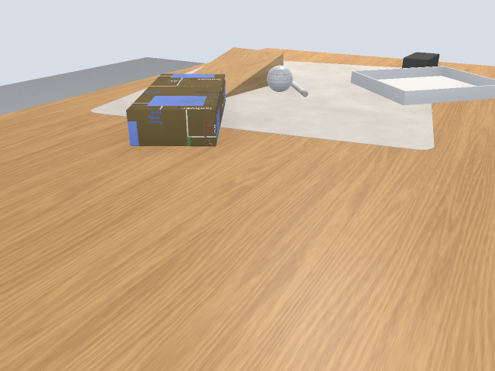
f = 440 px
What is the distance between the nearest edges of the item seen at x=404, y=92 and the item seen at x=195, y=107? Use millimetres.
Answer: 234
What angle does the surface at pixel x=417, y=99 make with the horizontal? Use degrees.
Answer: 90
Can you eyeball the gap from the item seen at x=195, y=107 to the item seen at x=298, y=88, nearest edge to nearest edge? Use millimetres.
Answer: 116
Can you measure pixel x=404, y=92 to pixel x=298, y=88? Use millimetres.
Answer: 154
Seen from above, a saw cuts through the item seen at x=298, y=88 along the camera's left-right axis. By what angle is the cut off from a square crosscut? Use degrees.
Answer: 9
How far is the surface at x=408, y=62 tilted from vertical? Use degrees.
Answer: 1
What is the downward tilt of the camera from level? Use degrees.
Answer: 25
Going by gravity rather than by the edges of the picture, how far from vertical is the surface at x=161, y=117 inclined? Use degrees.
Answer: 0
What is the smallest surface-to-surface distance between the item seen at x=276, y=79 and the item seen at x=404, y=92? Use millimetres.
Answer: 120
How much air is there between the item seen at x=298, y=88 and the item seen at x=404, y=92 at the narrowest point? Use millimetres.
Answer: 101
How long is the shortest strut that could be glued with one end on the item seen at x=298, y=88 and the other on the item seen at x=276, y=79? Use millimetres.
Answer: 10
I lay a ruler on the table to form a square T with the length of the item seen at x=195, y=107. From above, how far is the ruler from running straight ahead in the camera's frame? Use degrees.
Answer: 90
